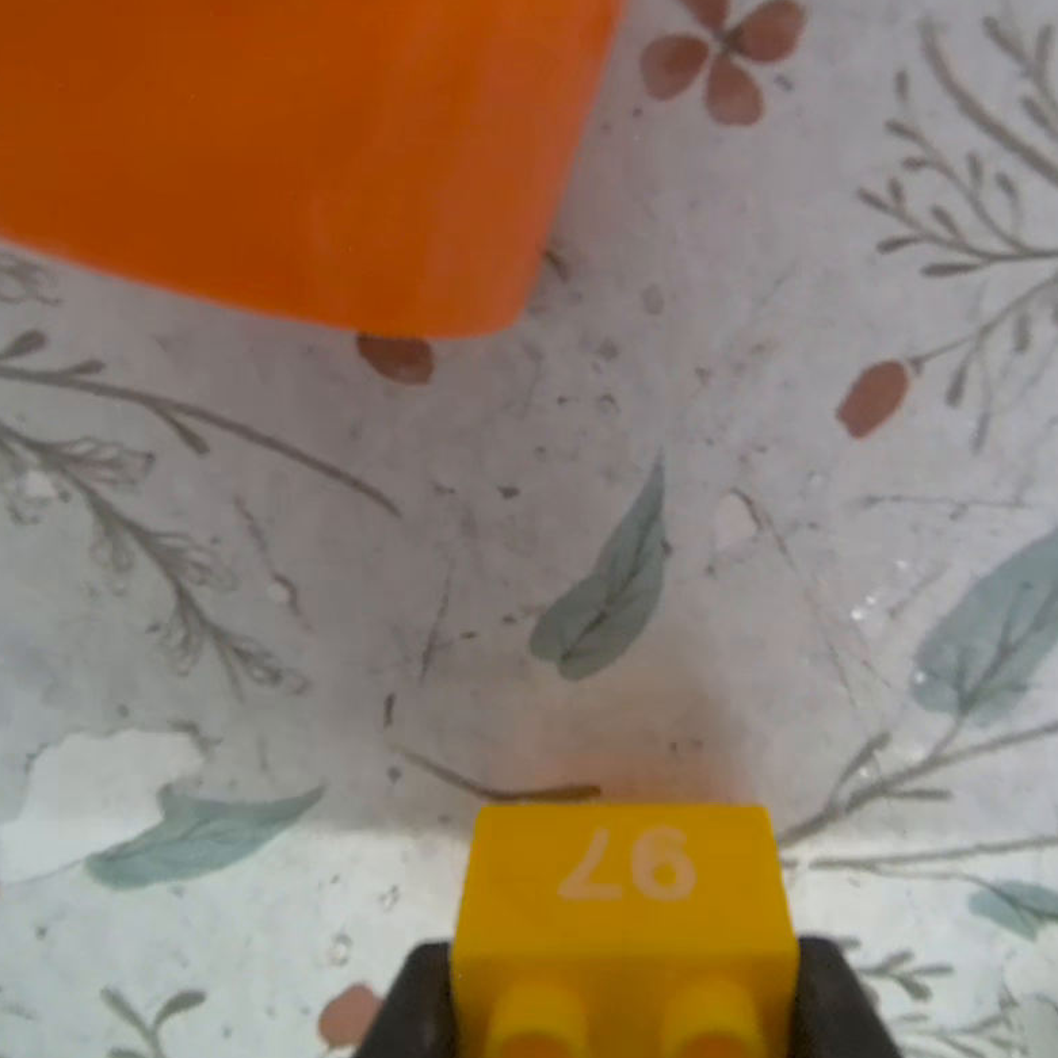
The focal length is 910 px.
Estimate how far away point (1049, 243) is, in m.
0.085
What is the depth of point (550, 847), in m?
0.092
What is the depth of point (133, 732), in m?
0.104
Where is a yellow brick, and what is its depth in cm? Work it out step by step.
Location: (622, 919)
Edge pixels: (458, 1017), (787, 1017)
Span in pixels = 787 - 458 = 329 px
Physical span ~ 2.9 cm
Depth = focal length * physical span / span in pixels = 910 * 2.9 / 329 = 8.0 cm
